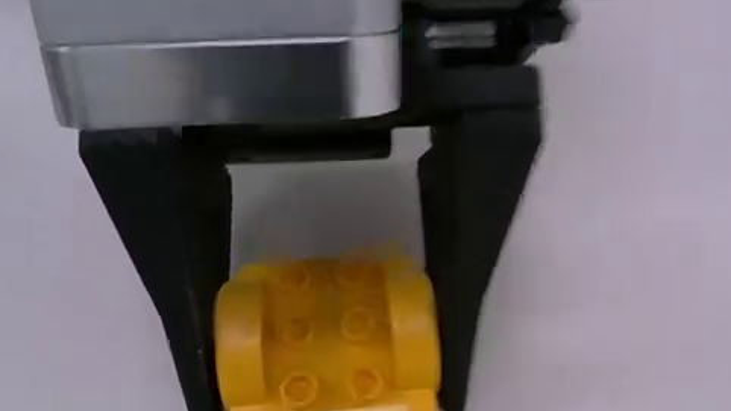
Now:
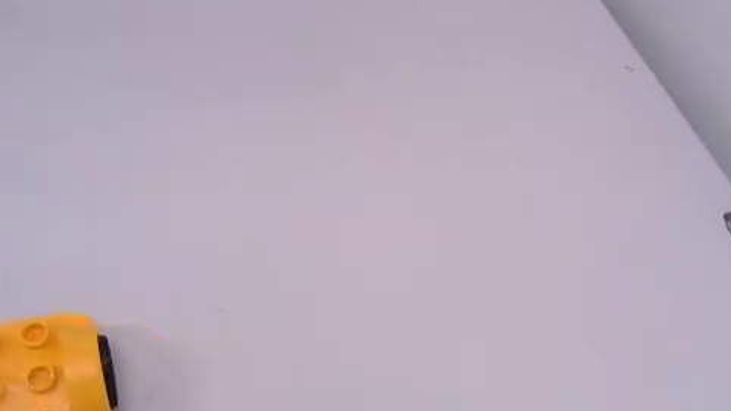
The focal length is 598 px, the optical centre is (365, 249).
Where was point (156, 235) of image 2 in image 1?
hidden
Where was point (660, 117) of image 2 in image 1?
out of view
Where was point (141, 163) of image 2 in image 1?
hidden
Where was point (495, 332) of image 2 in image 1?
out of view
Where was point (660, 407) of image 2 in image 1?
out of view
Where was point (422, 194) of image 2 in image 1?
out of view
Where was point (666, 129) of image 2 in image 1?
out of view
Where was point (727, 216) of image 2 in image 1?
out of view
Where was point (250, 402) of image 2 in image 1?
out of view
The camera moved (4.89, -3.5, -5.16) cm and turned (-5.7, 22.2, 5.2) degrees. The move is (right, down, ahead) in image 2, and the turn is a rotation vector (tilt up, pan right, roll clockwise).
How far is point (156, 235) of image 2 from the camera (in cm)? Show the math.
In image 1: hidden, so can't triangulate
Depth by eye ≈ 25.9 cm
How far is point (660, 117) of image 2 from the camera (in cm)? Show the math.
In image 1: out of view, so can't triangulate
Depth by eye ≈ 40.5 cm
